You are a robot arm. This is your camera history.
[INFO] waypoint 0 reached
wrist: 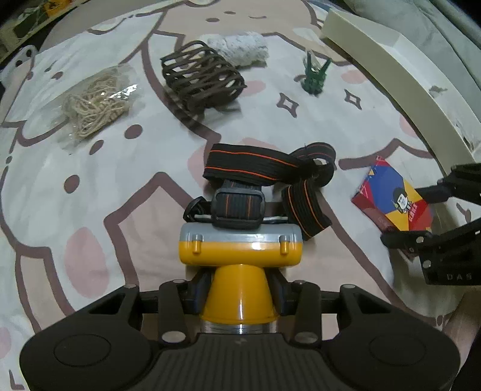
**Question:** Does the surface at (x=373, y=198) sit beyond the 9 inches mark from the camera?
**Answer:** No

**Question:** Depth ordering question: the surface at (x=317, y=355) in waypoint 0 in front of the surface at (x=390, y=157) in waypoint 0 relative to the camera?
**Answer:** Yes

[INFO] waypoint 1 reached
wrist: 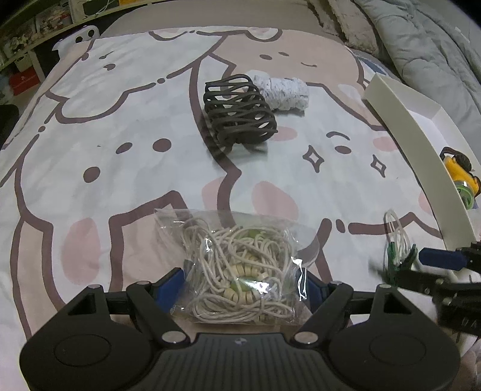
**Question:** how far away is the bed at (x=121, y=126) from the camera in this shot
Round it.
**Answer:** 9 inches

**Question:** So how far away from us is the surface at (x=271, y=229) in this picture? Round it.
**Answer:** 6 inches

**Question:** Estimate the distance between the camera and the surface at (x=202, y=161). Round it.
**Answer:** 8 inches

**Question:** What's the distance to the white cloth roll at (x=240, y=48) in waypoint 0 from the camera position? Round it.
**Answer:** 8 inches

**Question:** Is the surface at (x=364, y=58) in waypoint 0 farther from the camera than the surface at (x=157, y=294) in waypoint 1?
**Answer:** Yes

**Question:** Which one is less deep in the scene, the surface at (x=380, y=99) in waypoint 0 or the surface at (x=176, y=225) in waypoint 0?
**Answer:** The surface at (x=176, y=225) in waypoint 0

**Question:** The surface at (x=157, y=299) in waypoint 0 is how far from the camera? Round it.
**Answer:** 4 inches

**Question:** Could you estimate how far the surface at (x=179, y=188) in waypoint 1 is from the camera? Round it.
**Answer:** 8 inches

